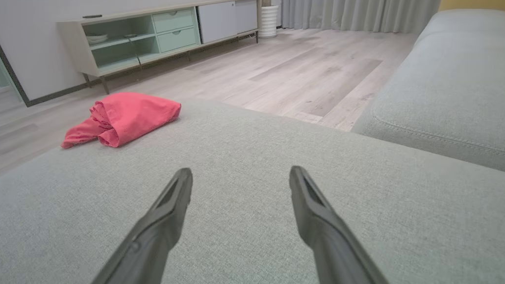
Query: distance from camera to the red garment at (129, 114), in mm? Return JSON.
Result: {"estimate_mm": 417}
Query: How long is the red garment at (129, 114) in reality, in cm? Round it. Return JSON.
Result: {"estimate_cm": 20}
